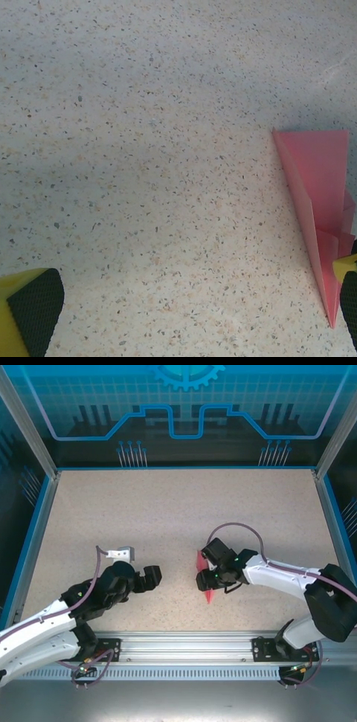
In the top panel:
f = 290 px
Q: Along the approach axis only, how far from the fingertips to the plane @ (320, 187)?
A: 22.1 centimetres
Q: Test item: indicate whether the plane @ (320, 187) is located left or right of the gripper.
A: right
